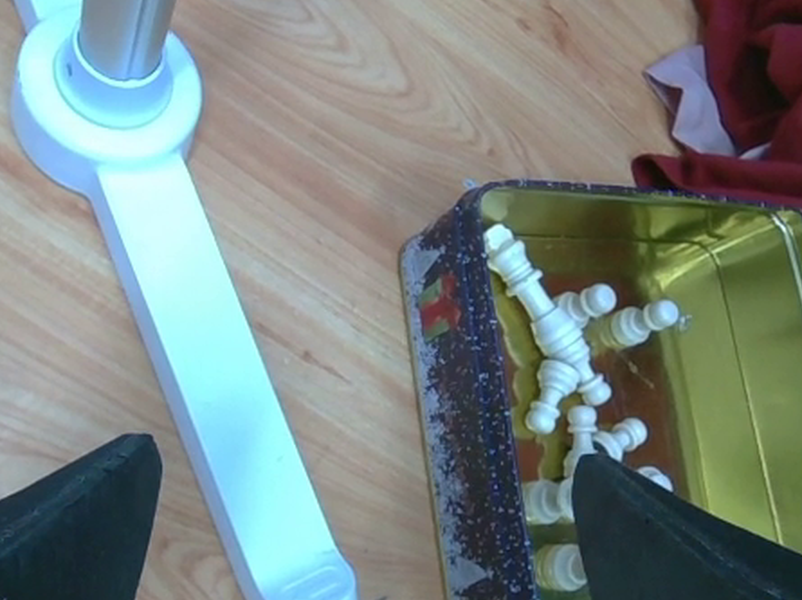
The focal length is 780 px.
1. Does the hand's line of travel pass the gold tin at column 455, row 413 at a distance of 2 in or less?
nope
